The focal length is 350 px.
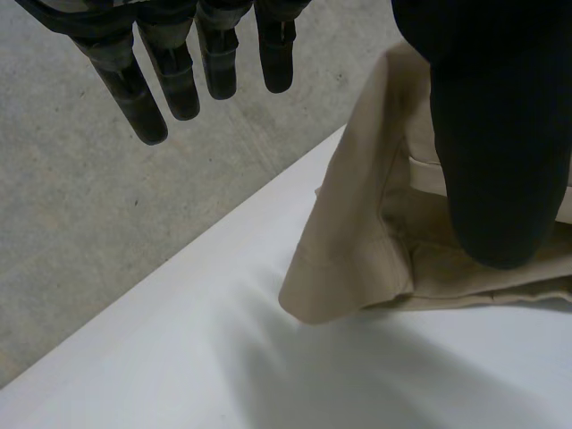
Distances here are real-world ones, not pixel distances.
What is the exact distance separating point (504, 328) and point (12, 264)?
56.2cm

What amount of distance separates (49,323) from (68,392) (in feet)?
0.63

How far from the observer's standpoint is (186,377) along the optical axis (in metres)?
0.25

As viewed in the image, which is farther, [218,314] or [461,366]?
[218,314]

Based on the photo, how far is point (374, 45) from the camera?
2.194 feet

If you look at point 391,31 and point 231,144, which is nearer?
point 231,144

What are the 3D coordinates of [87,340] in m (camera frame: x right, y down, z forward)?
(-0.256, 0.159, 0.446)

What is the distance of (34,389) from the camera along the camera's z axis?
1.350 feet

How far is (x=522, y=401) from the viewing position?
0.412ft

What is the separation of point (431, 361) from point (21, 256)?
52.8 cm

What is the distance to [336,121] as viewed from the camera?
0.65 m

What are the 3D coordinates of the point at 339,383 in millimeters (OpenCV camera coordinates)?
(26, 84, 176)

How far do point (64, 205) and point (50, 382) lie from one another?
22.8 cm

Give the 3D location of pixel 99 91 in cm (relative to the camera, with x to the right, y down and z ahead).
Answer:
(-26.1, -17.6, 48.6)

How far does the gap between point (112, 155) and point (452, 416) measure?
0.51 meters

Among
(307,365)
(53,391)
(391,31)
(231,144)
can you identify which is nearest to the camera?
(307,365)

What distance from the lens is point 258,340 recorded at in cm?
24.3

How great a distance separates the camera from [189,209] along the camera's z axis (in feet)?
1.83

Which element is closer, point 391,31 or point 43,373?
point 43,373

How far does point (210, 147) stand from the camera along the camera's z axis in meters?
0.56

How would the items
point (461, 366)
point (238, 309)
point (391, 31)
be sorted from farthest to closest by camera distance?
point (391, 31) → point (238, 309) → point (461, 366)

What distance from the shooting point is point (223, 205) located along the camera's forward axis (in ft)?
1.90

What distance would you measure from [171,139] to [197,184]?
7.8cm
